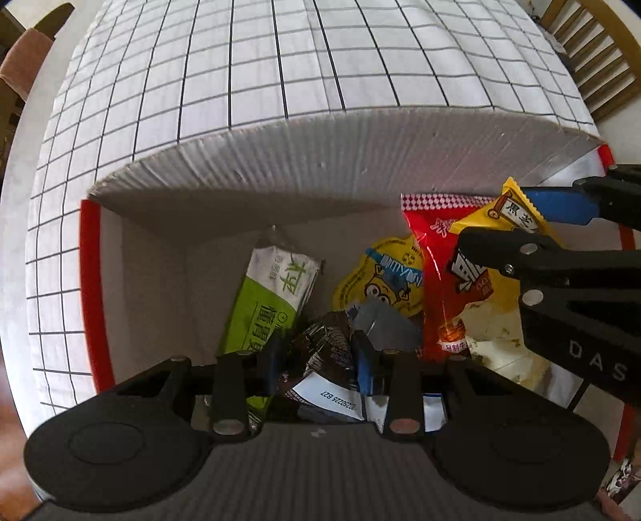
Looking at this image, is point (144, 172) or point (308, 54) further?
point (308, 54)

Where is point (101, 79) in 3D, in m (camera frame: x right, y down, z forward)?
(-0.256, -0.223, 0.233)

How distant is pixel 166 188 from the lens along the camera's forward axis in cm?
12.2

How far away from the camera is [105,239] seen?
111 millimetres

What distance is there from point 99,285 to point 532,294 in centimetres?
15.8

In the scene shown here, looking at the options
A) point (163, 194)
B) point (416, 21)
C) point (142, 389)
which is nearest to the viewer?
point (142, 389)

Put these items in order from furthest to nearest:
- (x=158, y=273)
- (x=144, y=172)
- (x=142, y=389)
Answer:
(x=158, y=273), (x=144, y=172), (x=142, y=389)

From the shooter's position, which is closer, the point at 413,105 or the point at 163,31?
the point at 413,105

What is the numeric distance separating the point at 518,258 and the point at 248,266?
0.161 metres

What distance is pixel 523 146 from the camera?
12.0 centimetres

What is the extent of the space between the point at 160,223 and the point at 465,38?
345 mm

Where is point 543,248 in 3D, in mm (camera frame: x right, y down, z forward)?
(78, -7, 82)

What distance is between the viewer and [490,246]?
0.337ft

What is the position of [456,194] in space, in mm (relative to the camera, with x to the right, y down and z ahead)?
(95, -50, 185)

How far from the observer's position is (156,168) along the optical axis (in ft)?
0.349

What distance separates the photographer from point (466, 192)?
0.607 ft

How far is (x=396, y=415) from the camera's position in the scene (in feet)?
0.208

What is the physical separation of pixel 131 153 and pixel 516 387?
30.2cm

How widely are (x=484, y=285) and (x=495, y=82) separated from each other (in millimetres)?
221

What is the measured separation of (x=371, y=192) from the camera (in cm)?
17.1

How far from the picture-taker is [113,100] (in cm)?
22.7

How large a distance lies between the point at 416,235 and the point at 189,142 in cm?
12.9

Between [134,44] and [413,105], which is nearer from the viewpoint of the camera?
[413,105]
